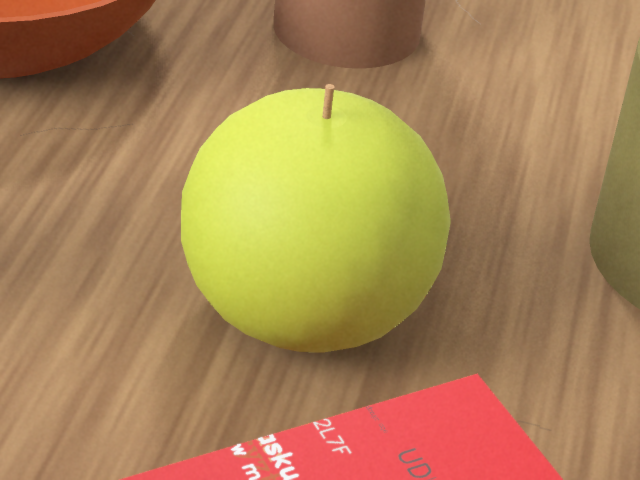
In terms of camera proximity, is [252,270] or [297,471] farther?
[252,270]

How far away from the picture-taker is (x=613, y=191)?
1.633ft

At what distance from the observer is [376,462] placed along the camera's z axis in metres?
0.355

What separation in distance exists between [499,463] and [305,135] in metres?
0.118

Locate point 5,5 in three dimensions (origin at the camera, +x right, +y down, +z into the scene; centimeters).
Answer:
(-12.4, -9.2, 60.5)

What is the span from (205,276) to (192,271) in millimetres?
11

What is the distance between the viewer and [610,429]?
453mm

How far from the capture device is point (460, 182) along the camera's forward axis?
1.790 ft

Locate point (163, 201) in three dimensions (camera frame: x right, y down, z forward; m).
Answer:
(-0.053, -0.013, 0.521)

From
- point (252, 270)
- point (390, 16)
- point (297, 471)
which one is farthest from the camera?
point (390, 16)

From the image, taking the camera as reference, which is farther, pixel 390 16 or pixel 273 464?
pixel 390 16

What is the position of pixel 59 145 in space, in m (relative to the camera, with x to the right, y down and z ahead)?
(-0.092, -0.033, 0.541)

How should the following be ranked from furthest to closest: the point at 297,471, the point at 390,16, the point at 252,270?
the point at 390,16 → the point at 252,270 → the point at 297,471

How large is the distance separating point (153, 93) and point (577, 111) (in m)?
0.162

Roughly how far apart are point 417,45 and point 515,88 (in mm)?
45

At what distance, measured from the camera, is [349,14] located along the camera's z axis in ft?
1.918

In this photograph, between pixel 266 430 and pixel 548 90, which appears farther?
pixel 548 90

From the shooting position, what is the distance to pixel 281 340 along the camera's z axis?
443 mm

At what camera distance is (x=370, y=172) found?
1.397ft

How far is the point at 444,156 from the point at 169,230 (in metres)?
0.110

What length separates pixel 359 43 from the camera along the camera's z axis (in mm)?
593

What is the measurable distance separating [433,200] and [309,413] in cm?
7.2

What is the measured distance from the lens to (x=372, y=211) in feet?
1.387
